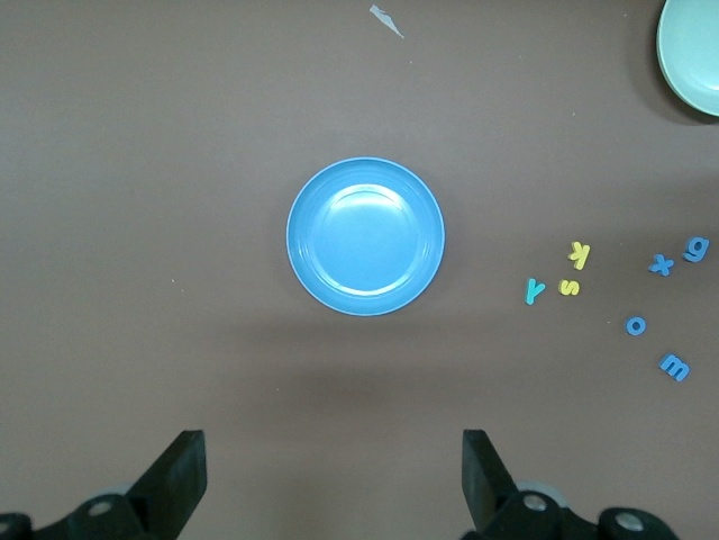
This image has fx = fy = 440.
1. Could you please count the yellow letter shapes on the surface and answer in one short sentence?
There are two yellow letter shapes.
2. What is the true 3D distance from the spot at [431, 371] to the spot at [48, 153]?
57.5 centimetres.
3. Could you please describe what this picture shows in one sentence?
Seen from above, a grey-brown surface holds round dishes and a scattering of small colourful letter shapes, with two dark gripper fingers at the bottom edge.
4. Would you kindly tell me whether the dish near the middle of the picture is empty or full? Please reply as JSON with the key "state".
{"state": "empty"}
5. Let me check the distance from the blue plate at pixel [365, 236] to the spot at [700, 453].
56.0 centimetres.
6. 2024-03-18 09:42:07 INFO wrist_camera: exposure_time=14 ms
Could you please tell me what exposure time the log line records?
14 ms
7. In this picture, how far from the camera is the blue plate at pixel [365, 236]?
56.0 centimetres.
